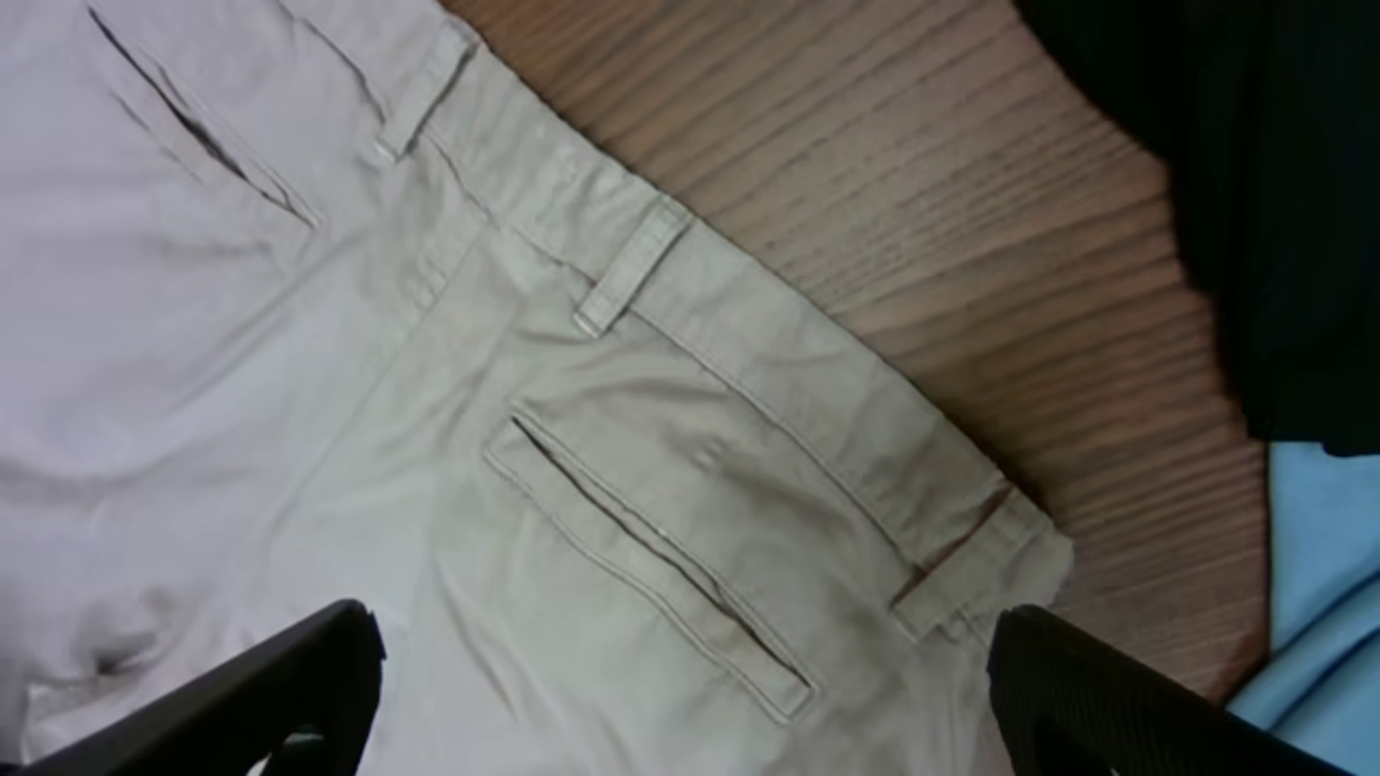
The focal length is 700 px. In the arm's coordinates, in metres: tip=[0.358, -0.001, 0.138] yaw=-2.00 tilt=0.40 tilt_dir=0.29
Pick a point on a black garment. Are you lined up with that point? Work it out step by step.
Black garment: at (1234, 78)
Going straight down, the gripper lands at: (801, 433)
Gap right in the picture ≈ 0.106 m
Gap up in the picture ≈ 0.100 m
Picture right, in the arm's axes = (cos(yaw), sin(yaw)) = (cos(-2.00), sin(-2.00)) = (-0.416, -0.909)
Picture up, in the arm's axes = (-sin(yaw), cos(yaw)) = (0.909, -0.416)
Move = gap right × picture right + gap up × picture up = 0.106 × (-0.416, -0.909) + 0.100 × (0.909, -0.416) = (0.047, -0.138) m
New position = tip + move = (0.358, -0.001) + (0.047, -0.138) = (0.405, -0.139) m
Length of the move = √(0.047² + (-0.138)²) = 0.146 m
Lined up (within 0.02 m)? 0.146 ≥ 0.02, so no
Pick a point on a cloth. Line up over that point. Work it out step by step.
Cloth: at (415, 380)
Going straight down, the gripper lands at: (801, 433)
Gap right in the picture ≈ -0.152 m
Gap up in the picture ≈ 0.011 m
Picture right, in the arm's axes = (cos(yaw), sin(yaw)) = (cos(-2.00), sin(-2.00)) = (-0.416, -0.909)
Picture up, in the arm's axes = (-sin(yaw), cos(yaw)) = (0.909, -0.416)
Move = gap right × picture right + gap up × picture up = -0.152 × (-0.416, -0.909) + 0.011 × (0.909, -0.416) = (0.073, 0.134) m
New position = tip + move = (0.358, -0.001) + (0.073, 0.134) = (0.431, 0.133) m
Length of the move = √(0.073² + 0.134²) = 0.153 m
Lined up before the move (within 0.02 m)? 0.153 ≥ 0.02, so no
